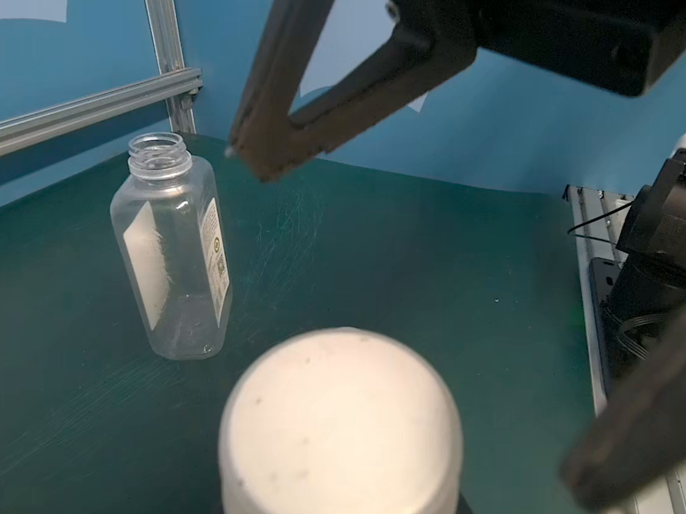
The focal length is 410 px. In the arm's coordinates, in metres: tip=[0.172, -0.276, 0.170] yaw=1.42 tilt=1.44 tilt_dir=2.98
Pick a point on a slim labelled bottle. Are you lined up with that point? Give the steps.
Slim labelled bottle: at (167, 221)
Where the gripper would land, going straight down: (348, 493)
Error right in the image ≈ -0.115 m
Error up in the image ≈ 0.183 m
Image right, in the arm's axes = (cos(yaw), sin(yaw)) = (cos(1.42), sin(1.42)) = (0.150, 0.989)
Image up, in the arm's axes = (-sin(yaw), cos(yaw)) = (-0.989, 0.150)
Move = error right * image right + error up * image up = -0.115 * (0.150, 0.989) + 0.183 * (-0.989, 0.150) = (-0.198, -0.086) m
Goal = tip + move = (0.172, -0.276) + (-0.198, -0.086) = (-0.026, -0.362) m
Distance to move = sqrt((-0.198)^2 + (-0.086)^2) = 0.216 m
Lined up (within 0.02 m)? 0.216 >= 0.02, so no
